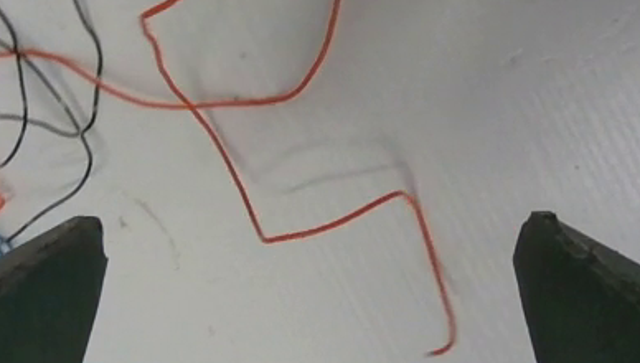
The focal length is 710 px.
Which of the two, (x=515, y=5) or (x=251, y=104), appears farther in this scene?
(x=251, y=104)

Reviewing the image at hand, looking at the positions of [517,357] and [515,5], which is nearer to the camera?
[515,5]

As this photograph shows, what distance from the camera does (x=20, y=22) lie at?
0.278 metres

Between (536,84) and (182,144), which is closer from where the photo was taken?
(536,84)

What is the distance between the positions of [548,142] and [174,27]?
13.6 cm

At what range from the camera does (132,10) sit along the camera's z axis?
0.259 metres

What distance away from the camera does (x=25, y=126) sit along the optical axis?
0.301 metres

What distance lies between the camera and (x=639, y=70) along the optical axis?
209mm

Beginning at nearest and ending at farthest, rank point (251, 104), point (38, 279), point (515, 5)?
point (38, 279) → point (515, 5) → point (251, 104)

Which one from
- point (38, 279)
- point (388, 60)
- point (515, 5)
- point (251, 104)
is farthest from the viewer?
point (251, 104)

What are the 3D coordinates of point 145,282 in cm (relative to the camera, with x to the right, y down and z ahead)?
(-7.8, 4.5, 32.0)

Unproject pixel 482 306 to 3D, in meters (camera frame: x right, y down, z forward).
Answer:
(0.060, 0.046, 0.265)

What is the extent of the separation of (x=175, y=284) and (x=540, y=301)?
208mm

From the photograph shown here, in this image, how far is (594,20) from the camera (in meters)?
0.208

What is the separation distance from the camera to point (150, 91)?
272 mm

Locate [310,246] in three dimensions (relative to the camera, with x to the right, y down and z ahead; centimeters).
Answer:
(-0.4, 2.5, 27.9)

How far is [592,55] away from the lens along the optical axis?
0.212 m

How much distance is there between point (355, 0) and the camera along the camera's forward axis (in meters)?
0.229

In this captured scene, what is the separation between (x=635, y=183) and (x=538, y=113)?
3.8 cm

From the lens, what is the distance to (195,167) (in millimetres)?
281

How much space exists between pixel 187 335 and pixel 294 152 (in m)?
0.114

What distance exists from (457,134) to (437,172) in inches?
0.64

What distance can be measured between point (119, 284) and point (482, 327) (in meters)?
0.162
